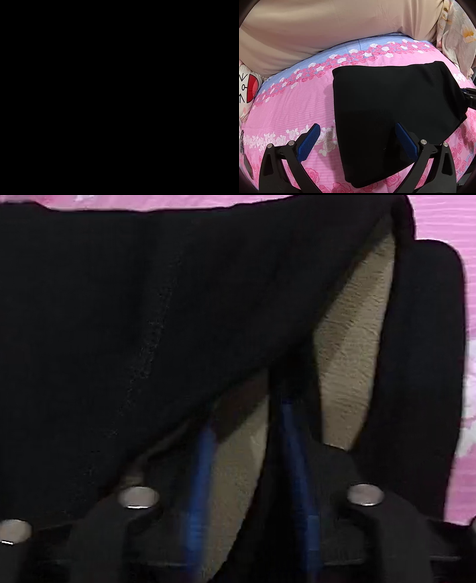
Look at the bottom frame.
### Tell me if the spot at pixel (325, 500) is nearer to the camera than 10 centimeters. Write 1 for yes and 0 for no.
1

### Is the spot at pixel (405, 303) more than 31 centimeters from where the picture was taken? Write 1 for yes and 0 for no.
0

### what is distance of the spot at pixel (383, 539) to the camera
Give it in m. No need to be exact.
Around 0.07 meters.

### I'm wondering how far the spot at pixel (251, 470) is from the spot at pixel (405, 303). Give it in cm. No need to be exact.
My estimate is 8 centimeters.

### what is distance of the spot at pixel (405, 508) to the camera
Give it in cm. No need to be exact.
Around 8 centimeters.

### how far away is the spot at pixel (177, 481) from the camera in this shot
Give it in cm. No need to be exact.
About 9 centimeters.

